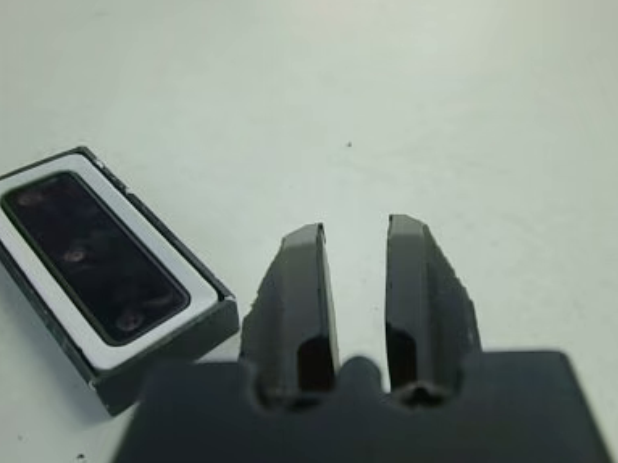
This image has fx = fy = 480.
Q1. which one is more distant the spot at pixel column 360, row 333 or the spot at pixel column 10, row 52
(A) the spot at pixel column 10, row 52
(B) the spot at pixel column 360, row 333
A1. A

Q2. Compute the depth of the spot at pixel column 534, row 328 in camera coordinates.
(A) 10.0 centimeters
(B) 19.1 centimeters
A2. B

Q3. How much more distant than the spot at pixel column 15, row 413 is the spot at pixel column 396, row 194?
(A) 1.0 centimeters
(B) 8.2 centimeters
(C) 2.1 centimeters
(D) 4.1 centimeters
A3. B

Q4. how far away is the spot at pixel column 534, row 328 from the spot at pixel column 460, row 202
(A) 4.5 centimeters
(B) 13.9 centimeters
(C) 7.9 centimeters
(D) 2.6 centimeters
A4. C

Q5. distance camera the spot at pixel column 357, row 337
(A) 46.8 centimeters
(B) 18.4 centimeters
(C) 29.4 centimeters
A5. B

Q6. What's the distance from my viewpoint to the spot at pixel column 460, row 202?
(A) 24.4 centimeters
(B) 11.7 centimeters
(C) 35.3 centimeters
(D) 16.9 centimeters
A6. A

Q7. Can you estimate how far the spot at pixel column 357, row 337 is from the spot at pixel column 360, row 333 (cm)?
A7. 0.3 centimeters.

